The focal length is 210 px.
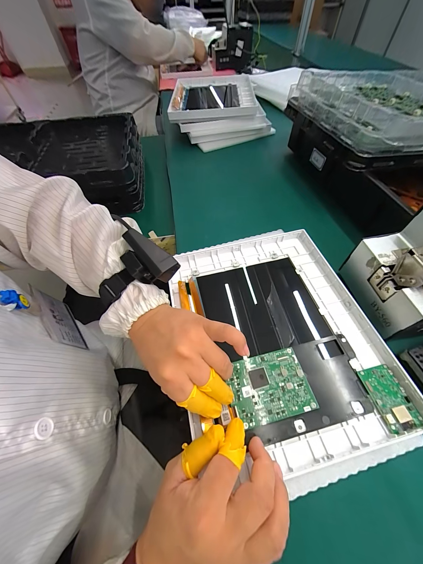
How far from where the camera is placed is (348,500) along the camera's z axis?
0.209 metres

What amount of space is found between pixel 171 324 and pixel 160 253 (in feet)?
0.272

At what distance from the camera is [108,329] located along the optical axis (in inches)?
9.64

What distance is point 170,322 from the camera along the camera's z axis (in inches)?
8.40

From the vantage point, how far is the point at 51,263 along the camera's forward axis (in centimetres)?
24.2

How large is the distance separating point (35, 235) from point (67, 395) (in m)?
0.186

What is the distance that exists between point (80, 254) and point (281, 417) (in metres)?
0.294

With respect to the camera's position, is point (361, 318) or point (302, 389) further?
point (361, 318)

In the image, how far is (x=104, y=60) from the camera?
1.259 meters

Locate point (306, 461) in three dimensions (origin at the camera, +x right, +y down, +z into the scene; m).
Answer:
(0.097, 0.182, 0.212)

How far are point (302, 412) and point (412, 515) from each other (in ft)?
0.410

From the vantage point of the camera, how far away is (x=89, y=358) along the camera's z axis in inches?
11.79

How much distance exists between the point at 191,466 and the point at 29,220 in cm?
30.4

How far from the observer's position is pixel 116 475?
0.333 metres

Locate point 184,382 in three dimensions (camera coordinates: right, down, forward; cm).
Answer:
(-2.4, 9.0, 18.9)

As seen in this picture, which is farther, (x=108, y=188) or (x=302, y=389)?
(x=108, y=188)

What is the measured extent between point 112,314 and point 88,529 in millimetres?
327

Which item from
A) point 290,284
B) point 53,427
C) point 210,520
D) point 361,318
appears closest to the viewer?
point 210,520

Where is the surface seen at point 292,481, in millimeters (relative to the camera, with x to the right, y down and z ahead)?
(81, 199, 208)

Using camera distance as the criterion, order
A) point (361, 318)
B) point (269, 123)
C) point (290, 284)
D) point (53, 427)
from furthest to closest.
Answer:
point (290, 284) → point (269, 123) → point (361, 318) → point (53, 427)

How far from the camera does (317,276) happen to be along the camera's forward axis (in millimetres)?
340

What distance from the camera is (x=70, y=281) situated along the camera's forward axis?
10.06 inches

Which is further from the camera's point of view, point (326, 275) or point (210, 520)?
point (326, 275)
